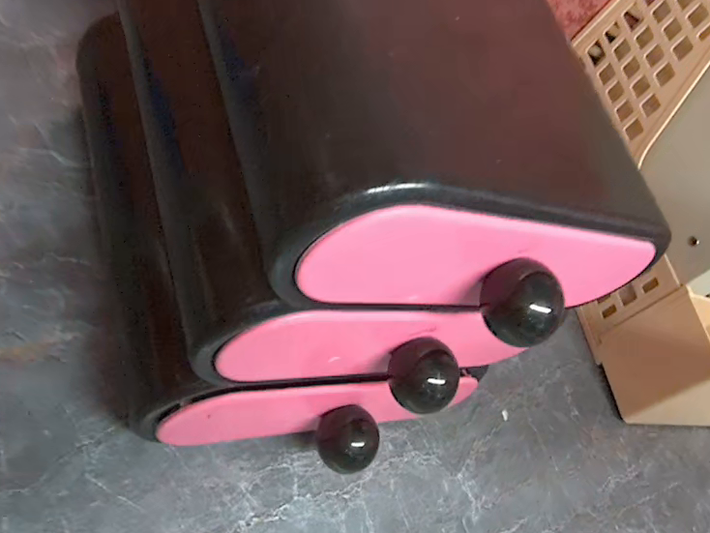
Planning a pinch grasp on the round black knob located at (519, 297): how wide is it, in mm? A rough figure will do. Format: JSON Answer: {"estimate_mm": 28}
